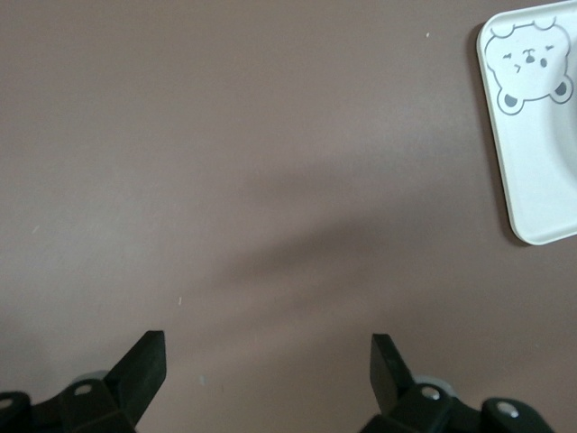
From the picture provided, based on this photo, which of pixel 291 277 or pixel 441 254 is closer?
pixel 291 277

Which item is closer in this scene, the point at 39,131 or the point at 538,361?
the point at 39,131

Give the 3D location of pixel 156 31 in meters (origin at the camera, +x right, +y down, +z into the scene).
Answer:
(-0.131, -0.184, 0.337)

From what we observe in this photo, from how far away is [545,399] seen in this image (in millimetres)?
428

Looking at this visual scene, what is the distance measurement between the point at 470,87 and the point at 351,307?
284 millimetres

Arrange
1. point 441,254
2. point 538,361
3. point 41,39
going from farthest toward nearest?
point 538,361
point 441,254
point 41,39

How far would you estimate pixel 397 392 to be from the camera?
113 mm

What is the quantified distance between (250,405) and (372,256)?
0.672 ft

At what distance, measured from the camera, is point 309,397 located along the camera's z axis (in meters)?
0.38

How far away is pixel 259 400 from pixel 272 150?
10.34 inches

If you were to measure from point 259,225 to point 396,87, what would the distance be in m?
0.21

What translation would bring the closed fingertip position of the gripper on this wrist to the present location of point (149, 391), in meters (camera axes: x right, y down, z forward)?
(-0.045, 0.004, -0.030)

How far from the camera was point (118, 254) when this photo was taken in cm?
33.9

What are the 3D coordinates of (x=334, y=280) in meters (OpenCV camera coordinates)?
(0.047, 0.064, 0.377)

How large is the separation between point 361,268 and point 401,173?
0.11 metres

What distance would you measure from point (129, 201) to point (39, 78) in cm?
13.7

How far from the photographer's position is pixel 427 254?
394mm

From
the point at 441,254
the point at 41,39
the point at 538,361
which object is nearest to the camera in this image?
the point at 41,39

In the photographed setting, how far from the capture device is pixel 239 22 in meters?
0.35

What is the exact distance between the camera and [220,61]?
0.35 metres

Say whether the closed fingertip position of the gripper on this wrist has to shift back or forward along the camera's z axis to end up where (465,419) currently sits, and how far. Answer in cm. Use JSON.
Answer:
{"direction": "back", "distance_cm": 6.4}

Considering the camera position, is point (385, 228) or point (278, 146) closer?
point (278, 146)

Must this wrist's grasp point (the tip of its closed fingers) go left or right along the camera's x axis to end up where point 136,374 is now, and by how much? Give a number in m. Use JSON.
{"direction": "left", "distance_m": 0.044}

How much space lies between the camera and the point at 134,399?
0.398ft

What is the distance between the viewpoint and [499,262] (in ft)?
1.35

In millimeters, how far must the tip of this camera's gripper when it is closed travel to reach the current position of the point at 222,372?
225

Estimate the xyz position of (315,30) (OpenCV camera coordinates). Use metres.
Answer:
(0.026, -0.199, 0.363)
